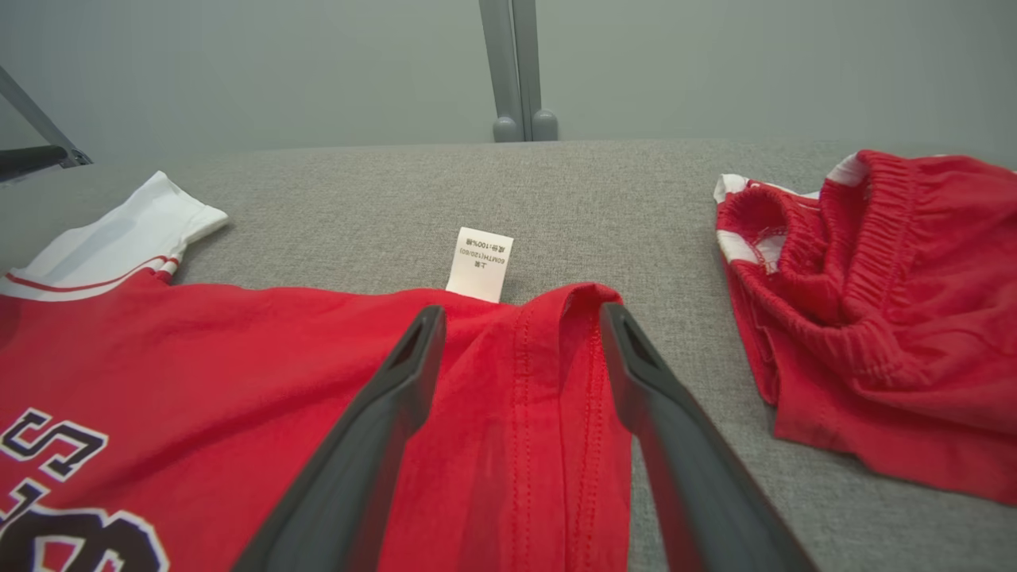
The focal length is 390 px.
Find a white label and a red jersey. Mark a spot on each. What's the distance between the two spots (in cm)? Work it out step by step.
White label: at (479, 264), depth ≈ 17.5 cm
Red jersey: at (239, 373), depth ≈ 16.6 cm
Difference across the image ≈ 11.4 cm
Depth difference = 17.5 - 16.6 = 0.9 cm
Total distance = √(difference across the image² + depth difference²) = √(11.4² + 0.9²) = 11.4 cm
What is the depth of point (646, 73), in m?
0.511
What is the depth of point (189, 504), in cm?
13.5
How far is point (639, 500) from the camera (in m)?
0.128
